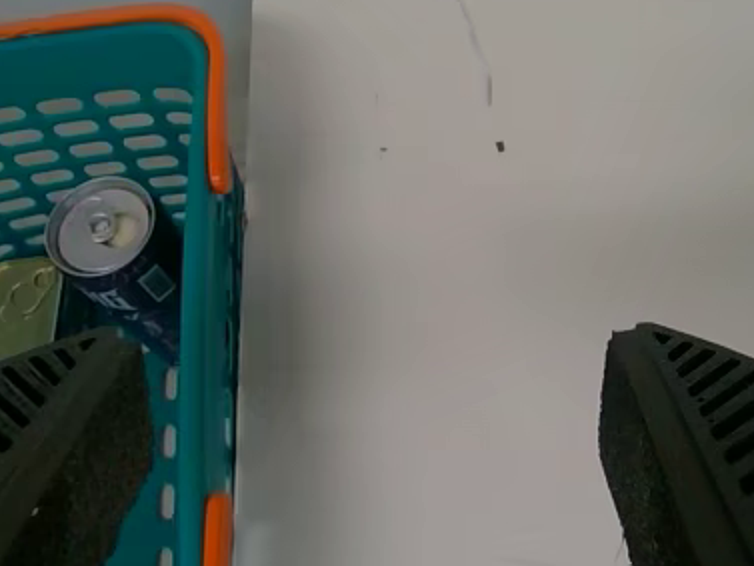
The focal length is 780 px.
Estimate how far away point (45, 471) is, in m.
0.086
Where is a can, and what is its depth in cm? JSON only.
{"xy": [119, 251], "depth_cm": 36.6}
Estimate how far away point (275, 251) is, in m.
0.374
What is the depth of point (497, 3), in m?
0.425
